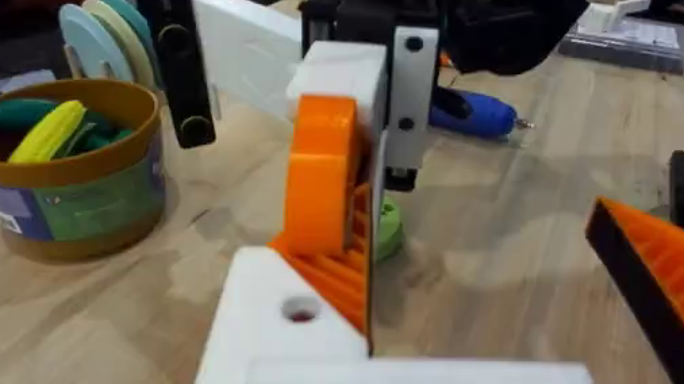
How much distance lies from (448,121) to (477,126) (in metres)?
0.04

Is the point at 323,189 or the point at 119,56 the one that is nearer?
the point at 323,189

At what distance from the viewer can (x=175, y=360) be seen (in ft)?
1.07

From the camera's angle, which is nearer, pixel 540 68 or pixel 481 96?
pixel 481 96

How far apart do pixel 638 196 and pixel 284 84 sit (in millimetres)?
398

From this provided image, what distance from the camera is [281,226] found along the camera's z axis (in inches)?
17.12

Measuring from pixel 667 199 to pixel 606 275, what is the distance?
5.92 inches

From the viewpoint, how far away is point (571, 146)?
21.79 inches

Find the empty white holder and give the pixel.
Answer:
(615, 12)

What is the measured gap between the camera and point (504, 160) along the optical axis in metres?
0.53

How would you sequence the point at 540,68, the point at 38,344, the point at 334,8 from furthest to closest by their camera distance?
1. the point at 540,68
2. the point at 38,344
3. the point at 334,8

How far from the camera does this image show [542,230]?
1.428ft

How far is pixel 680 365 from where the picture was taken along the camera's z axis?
4.53 inches

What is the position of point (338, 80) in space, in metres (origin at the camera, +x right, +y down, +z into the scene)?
(-0.001, -0.041, 0.181)

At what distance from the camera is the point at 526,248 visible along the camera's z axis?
0.42 m

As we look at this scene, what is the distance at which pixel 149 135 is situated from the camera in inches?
14.83

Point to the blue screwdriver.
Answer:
(477, 112)

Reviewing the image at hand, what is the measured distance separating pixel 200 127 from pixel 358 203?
204 millimetres

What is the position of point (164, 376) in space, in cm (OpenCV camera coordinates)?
(-11.2, 11.6, 31.7)
